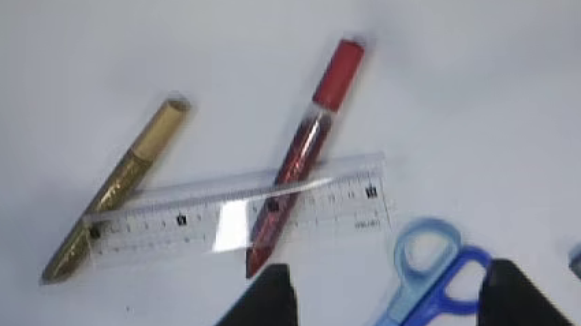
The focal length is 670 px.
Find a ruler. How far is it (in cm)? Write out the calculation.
Location: (200, 217)
Opposite edges: (232, 179), (242, 246)
Apparent size = sqrt((242 - 232)^2 + (246 - 179)^2) = 68 px
Physical size ≈ 3.5 cm
Distance from the camera = focal length * physical size / apparent size = 670 * 3.5 / 68 = 34.5 cm
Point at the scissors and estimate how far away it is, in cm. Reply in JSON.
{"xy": [421, 299], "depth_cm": 32.4}
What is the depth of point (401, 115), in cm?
31.6
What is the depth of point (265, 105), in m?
0.331
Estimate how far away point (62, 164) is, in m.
0.364
